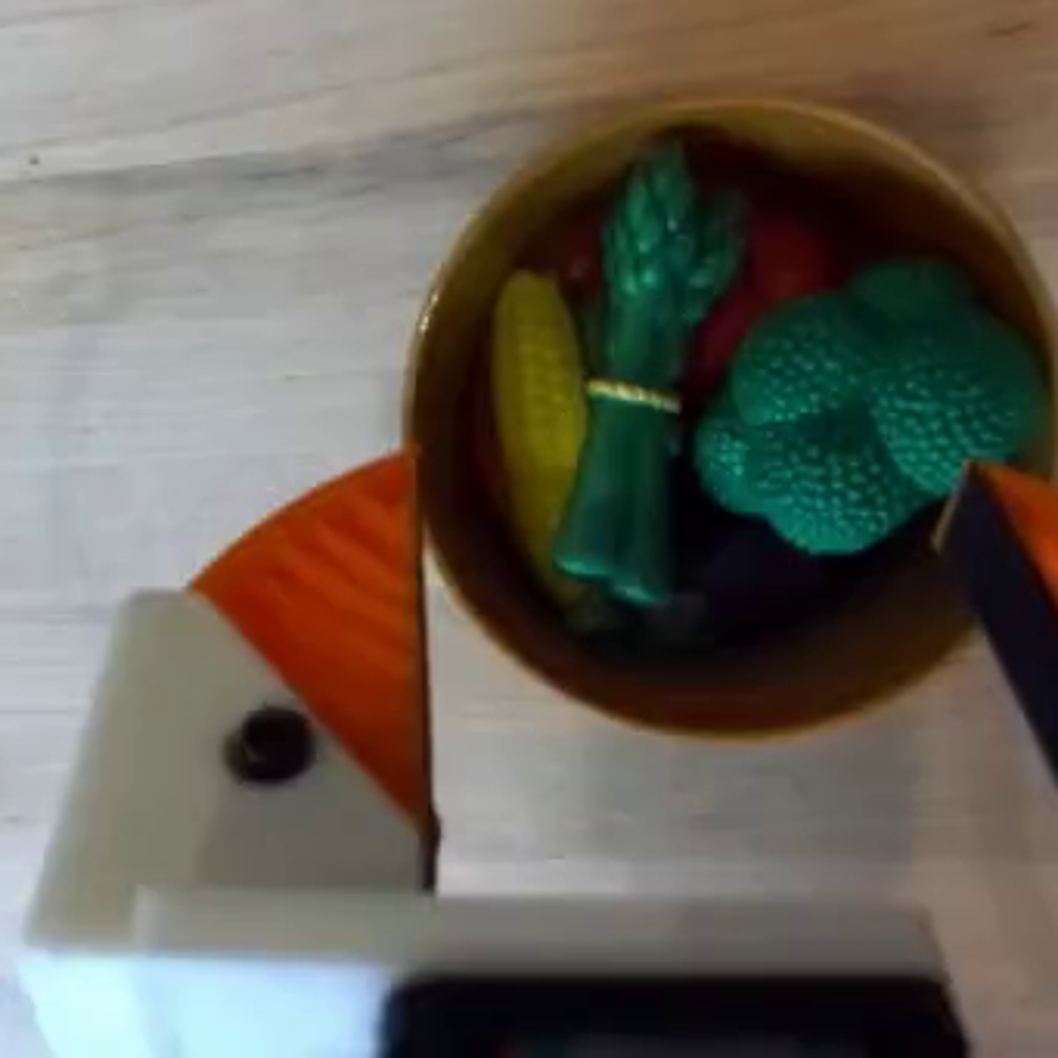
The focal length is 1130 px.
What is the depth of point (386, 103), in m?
0.342
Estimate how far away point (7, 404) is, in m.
0.378
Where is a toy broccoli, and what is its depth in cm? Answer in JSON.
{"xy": [870, 407], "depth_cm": 23.2}
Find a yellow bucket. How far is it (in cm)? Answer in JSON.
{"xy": [479, 532], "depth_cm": 29.4}
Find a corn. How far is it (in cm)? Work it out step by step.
Location: (535, 407)
Edges: (539, 274), (539, 578)
Span in pixels = 578 - 274 = 304 px
Physical span ≈ 7.9 cm
Distance from the camera = focal length × physical span / span in pixels = 1130 × 7.9 / 304 = 29.4 cm
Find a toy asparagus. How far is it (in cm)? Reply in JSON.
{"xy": [634, 376], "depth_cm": 27.6}
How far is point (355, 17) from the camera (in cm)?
34.2
